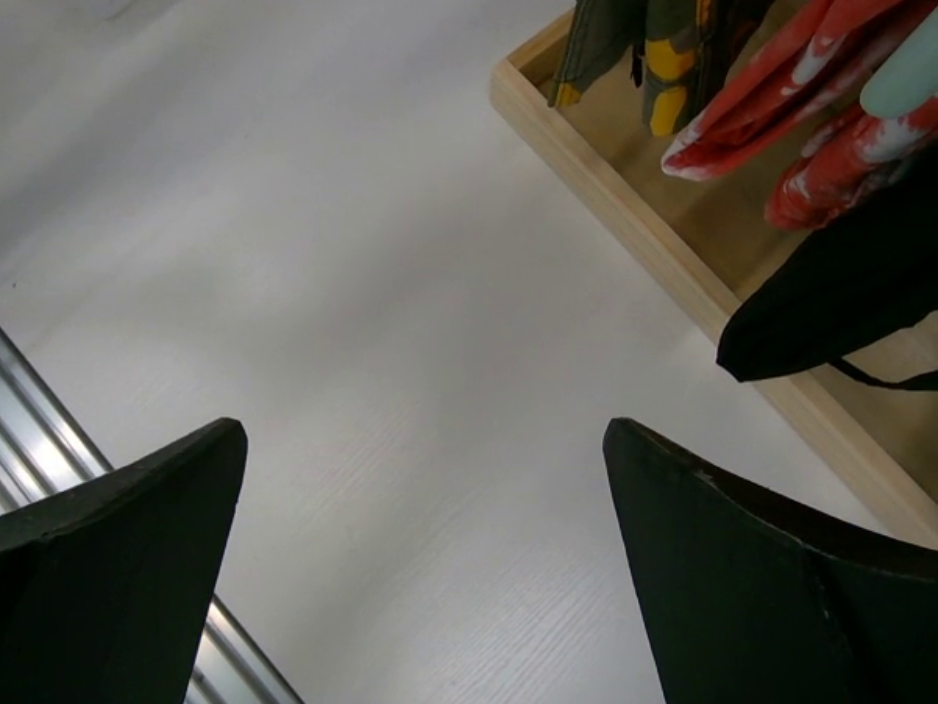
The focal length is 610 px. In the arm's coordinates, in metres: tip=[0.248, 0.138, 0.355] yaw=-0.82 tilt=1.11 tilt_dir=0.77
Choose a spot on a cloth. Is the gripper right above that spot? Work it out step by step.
Cloth: pixel (852, 22)
Spot straight below the gripper: (447, 474)
Offset right in the picture ≈ 0.149 m
Offset up in the picture ≈ 0.147 m
Picture right, in the arm's axes = (cos(yaw), sin(yaw)) = (cos(-0.82), sin(-0.82)) = (0.682, -0.731)
Picture up, in the arm's axes = (-sin(yaw), cos(yaw)) = (0.731, 0.682)
Move = offset right · picture right + offset up · picture up = 0.149 · (0.682, -0.731) + 0.147 · (0.731, 0.682) = (0.209, -0.009) m
Target = tip + move = (0.248, 0.138) + (0.209, -0.009) = (0.457, 0.129) m
Length of the move = √(0.209² + (-0.009)²) = 0.209 m
Lined up (within 0.02 m)? 0.209 ≥ 0.02, so no
